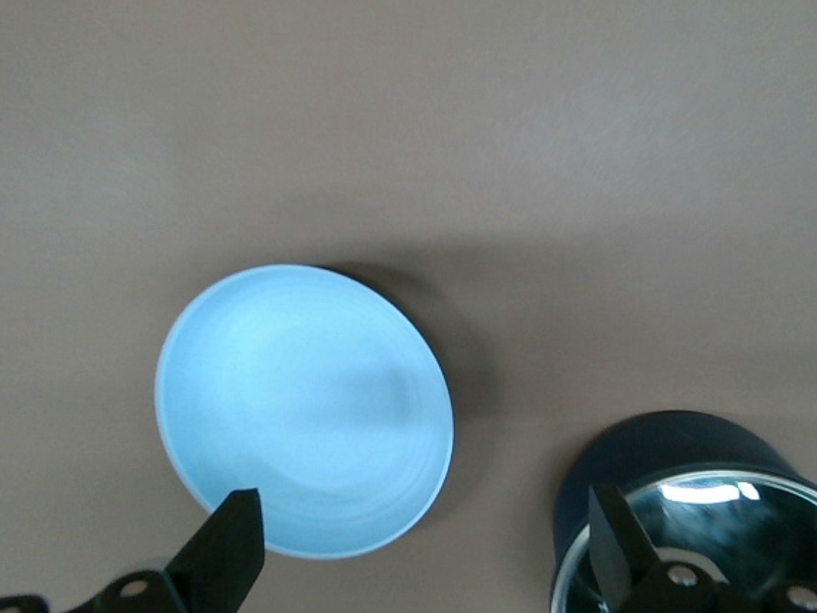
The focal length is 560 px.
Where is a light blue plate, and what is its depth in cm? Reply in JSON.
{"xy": [302, 392], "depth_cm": 37.1}
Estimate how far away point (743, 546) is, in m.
0.32
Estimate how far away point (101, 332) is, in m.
0.38
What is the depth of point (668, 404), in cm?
34.6
